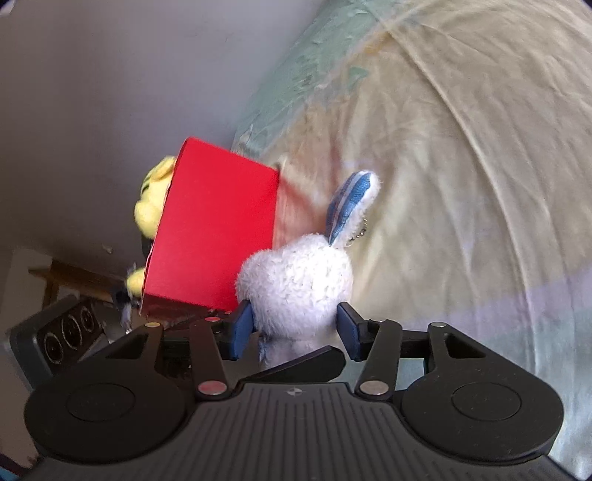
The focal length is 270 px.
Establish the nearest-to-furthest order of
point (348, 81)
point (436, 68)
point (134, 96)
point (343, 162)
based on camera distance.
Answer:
1. point (436, 68)
2. point (343, 162)
3. point (348, 81)
4. point (134, 96)

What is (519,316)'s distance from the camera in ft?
0.27

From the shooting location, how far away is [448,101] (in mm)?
141

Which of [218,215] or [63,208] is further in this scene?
[63,208]

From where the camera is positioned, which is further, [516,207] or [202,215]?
[202,215]

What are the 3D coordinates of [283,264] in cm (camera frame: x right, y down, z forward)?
(-0.6, 1.1, 12.5)

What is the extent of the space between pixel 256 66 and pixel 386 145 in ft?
1.83

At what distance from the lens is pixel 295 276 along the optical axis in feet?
0.40

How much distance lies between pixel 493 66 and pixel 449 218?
104 mm

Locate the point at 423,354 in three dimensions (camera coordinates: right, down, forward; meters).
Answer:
(0.044, 0.039, 0.081)

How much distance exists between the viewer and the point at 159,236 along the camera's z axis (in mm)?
250

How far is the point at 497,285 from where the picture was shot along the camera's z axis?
97 mm

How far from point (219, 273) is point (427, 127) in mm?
233

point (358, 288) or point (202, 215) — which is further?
point (202, 215)

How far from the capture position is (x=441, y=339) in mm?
73

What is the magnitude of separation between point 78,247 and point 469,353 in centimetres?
241.6

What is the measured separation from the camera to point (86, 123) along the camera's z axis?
68.0cm

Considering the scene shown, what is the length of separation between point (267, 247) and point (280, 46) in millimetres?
506

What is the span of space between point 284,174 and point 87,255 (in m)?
2.31

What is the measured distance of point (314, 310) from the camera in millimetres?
120

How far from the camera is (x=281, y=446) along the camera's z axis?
0.04 meters

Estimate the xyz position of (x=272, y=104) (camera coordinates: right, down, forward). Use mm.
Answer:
(-48, -273, 510)

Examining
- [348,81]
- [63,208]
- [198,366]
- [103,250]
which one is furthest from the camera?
[103,250]
